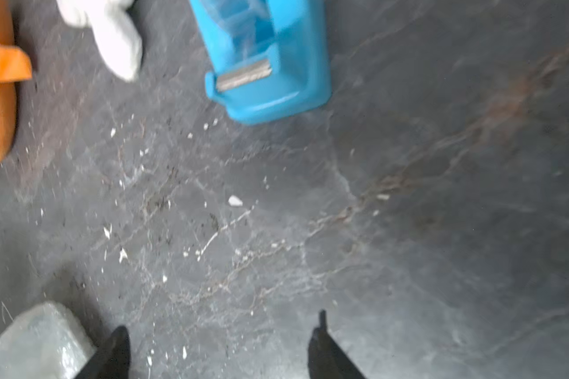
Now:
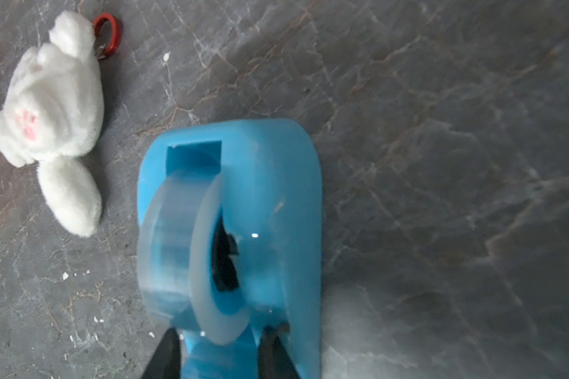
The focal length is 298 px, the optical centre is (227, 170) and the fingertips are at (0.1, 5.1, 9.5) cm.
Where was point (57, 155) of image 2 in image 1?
out of view
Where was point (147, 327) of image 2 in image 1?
[186, 131]
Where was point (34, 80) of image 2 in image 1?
out of view
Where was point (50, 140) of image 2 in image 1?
out of view
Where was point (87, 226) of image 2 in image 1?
[131, 63]
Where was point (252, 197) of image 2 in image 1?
out of view
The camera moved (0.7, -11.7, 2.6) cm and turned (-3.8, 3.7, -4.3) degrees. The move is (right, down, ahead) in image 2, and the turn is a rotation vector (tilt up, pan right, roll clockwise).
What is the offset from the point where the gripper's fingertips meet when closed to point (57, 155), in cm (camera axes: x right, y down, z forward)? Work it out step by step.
In image 1: out of view, so can't triangulate
Estimated depth ≈ 16.0 cm
Right of the camera = (x − centre x) × depth / focal length = (57 − 227) × 16.0 / 298 = -9.1 cm
Down from the camera = (y − centre y) × depth / focal length = (155 − 170) × 16.0 / 298 = -0.8 cm
From the fingertips = (right, down, depth) − fingertips = (-9.1, -0.8, 16.0) − (0.1, 5.1, 9.5) = (-9.2, -5.9, 6.5) cm
If I closed now, would that point be between the fingertips? no
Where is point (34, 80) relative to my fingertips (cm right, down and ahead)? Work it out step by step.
In image 1: out of view, so can't triangulate
Estimated depth ≈ 14.6 cm
Right of the camera ≈ -9.4 cm
Down from the camera ≈ -4.1 cm
From the fingertips = (right, down, depth) − fingertips = (-9.4, -4.1, 14.6) − (0.1, 5.1, 9.5) = (-9.5, -9.2, 5.1) cm
If I closed now, would that point be between the fingertips? no
